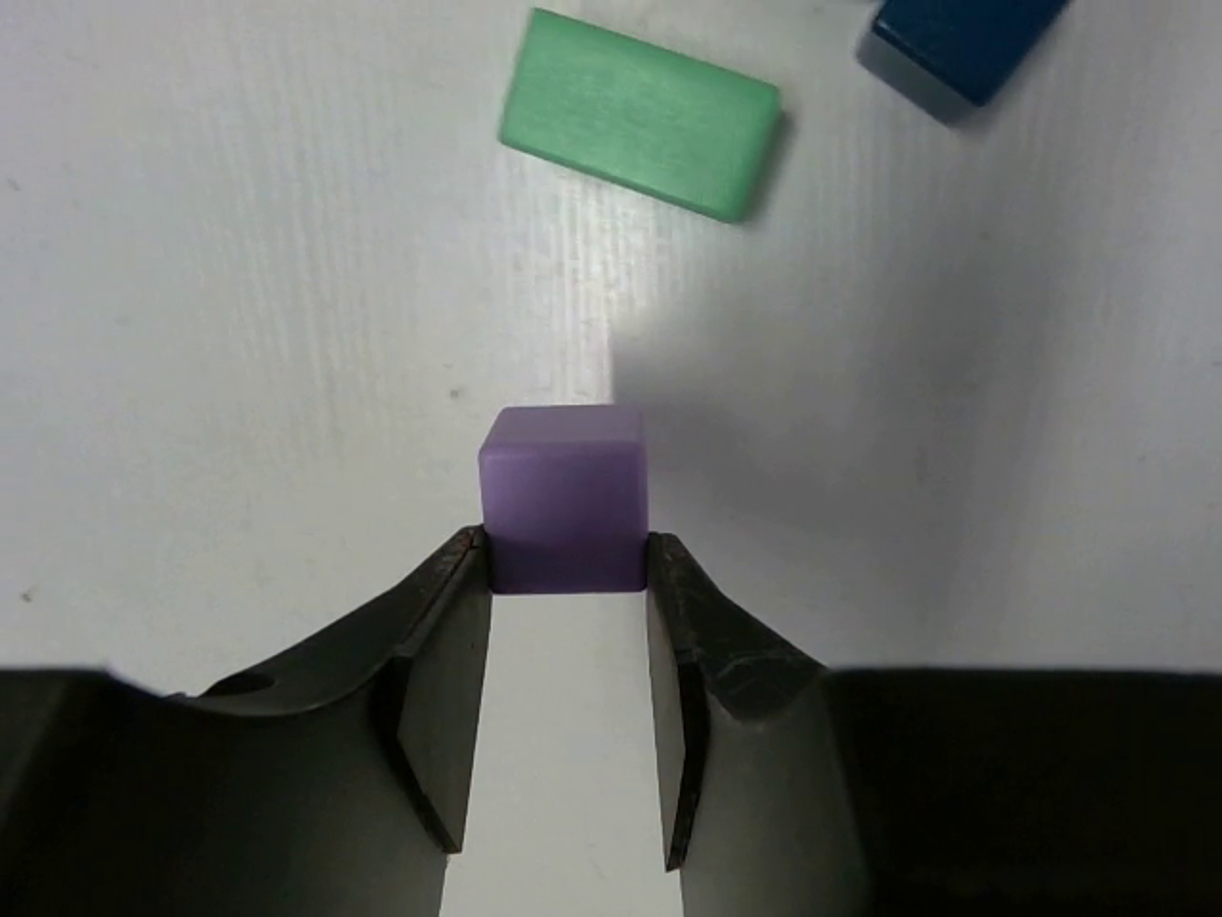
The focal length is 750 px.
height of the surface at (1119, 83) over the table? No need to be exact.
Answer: It's 0 cm up.
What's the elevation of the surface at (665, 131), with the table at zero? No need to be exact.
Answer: Its height is 3 cm.
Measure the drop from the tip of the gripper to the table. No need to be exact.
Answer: I'd estimate 8 cm.
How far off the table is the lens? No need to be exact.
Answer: It's 21 cm up.
